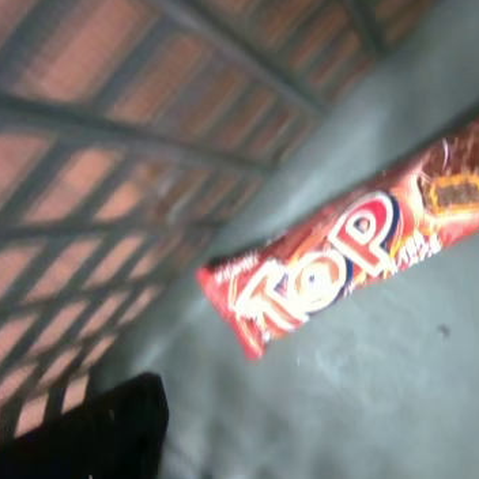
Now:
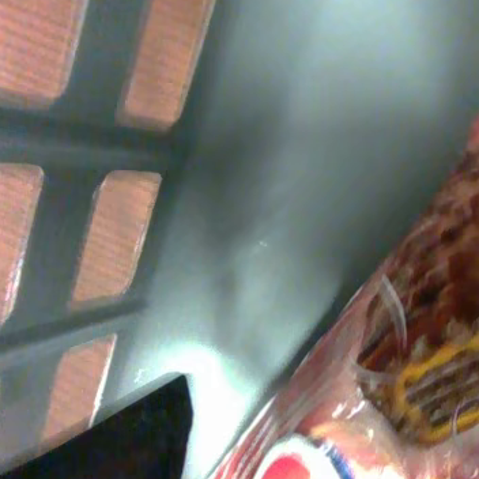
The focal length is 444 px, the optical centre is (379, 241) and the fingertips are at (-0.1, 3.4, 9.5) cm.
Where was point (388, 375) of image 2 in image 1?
[431, 179]
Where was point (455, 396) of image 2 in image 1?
[453, 197]
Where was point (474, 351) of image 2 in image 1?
[468, 182]
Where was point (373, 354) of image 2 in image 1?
[428, 168]
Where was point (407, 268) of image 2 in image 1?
[455, 139]
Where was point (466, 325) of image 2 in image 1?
[469, 169]
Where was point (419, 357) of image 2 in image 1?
[447, 175]
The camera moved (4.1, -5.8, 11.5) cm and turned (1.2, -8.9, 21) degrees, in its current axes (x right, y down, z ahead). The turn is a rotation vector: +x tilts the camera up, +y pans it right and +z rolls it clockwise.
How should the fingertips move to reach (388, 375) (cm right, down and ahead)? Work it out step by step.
In image 1: (431, 179)
Lens distortion: small
With the camera's turn undone = (431, 179) rotated by (-1.2, 8.9, -21) degrees = (476, 159)
Shift in y = 159 - 375 = -216 px
Pixels from centre = 159 - 241 = -82 px
Depth = (focal length · move down - pixels from centre · move ahead) / shift = (444 · (-5.8) - (-82) · 11.5) / (-216) = (-2575.2 - (-943)) / (-216) = -1632.2 / (-216) = 7.6 cm
Right of the camera = (x - centre x) · depth / focal length = (388 - 379) · 7.6 / 444 = 0.2 cm
Down from the camera = (y - centre y) · depth / focal length = (375 - 241) · 7.6 / 444 = 2.3 cm
Offset = (right, down, depth) - fingertips = (0.2, 2.3, 7.6) - (-0.1, 3.4, 9.5) = (0.3, -1.1, -1.9) cm
Would closing now pinch that exact spot? no
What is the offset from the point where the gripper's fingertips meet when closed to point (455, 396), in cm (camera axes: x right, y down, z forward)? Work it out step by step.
In image 1: (453, 197)
Lens distortion: small
With the camera's turn undone = (453, 197) rotated by (-1.2, 8.9, -21) degrees = (504, 168)
Shift in y = 168 - 396 = -228 px
Pixels from centre = 168 - 241 = -73 px
Depth = (focal length · move down - pixels from centre · move ahead) / shift = (444 · (-5.8) - (-73) · 11.5) / (-228) = (-2575.2 - (-839.5)) / (-228) = -1735.7 / (-228) = 7.6 cm
Right of the camera = (x - centre x) · depth / focal length = (455 - 379) · 7.6 / 444 = 1.3 cm
Down from the camera = (y - centre y) · depth / focal length = (396 - 241) · 7.6 / 444 = 2.7 cm
Offset = (right, down, depth) - fingertips = (1.3, 2.7, 7.6) - (-0.1, 3.4, 9.5) = (1.4, -0.7, -1.9) cm
Would closing now pinch that exact spot? maybe
